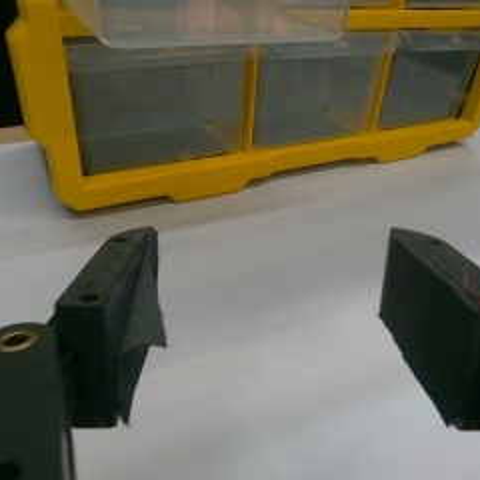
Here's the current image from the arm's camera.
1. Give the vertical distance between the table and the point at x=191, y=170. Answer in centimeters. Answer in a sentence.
Measured up from the table, the point at x=191, y=170 is at 2.3cm.
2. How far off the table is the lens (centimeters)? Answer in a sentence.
The lens's height over the table is 15.0cm.
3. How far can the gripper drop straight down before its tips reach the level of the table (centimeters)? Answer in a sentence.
The tool tip's height over the table is 8.2cm.
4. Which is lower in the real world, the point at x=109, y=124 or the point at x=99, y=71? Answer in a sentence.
The one that's lower is the point at x=109, y=124.
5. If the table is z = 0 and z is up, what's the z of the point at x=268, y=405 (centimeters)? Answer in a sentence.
Relative to the table, the height of the point at x=268, y=405 is 0.0cm.
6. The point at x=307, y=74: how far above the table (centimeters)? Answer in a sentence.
Relative to the table, the height of the point at x=307, y=74 is 7.9cm.
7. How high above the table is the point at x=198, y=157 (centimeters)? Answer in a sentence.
The point at x=198, y=157 is 2.6cm above the table.
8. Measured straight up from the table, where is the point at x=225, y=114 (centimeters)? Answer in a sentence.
Measured up from the table, the point at x=225, y=114 is at 5.5cm.
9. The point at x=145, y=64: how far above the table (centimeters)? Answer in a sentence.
The point at x=145, y=64 is 9.4cm above the table.
